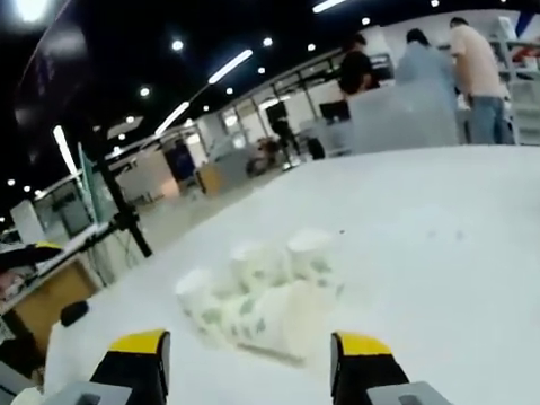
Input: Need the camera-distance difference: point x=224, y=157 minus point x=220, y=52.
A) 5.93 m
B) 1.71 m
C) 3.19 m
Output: B
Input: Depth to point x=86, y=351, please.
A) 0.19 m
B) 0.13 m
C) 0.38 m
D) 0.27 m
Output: D
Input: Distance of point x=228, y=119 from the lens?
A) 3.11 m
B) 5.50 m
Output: B
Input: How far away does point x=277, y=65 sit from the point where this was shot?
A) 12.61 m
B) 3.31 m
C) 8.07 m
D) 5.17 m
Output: D
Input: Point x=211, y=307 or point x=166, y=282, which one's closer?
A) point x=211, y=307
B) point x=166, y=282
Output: A
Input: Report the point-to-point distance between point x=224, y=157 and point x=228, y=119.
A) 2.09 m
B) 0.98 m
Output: B
